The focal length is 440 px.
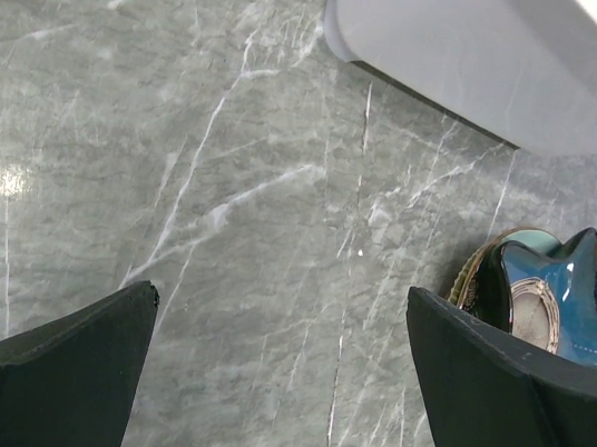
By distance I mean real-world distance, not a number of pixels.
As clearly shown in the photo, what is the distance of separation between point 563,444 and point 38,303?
233mm

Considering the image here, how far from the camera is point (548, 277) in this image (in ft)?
1.300

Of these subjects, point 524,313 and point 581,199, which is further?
point 581,199

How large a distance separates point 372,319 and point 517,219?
229mm

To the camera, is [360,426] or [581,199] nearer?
[360,426]

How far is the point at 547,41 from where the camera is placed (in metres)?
0.242

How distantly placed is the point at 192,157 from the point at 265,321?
0.117 meters

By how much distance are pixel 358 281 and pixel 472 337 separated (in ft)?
0.802

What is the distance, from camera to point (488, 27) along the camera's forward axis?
24.1 centimetres

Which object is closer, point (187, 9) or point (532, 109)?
point (187, 9)

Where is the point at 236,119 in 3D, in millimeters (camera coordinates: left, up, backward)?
(40, 67, -284)

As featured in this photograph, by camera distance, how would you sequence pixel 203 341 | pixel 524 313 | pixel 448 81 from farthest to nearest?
pixel 524 313, pixel 448 81, pixel 203 341

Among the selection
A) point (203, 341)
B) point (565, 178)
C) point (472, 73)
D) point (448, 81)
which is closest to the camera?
point (203, 341)

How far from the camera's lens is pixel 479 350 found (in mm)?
89

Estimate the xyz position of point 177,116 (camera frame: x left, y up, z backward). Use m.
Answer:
(0.072, 0.064, -0.262)

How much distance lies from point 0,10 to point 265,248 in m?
0.189

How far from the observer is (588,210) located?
22.24 inches

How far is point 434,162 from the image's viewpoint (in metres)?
0.393

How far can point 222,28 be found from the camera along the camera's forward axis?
280 millimetres

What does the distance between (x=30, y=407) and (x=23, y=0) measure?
220mm

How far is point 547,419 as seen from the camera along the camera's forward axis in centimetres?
6.4

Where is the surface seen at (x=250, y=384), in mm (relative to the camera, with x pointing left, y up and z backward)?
(32, -107, -284)

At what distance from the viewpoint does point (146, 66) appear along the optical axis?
0.253 metres
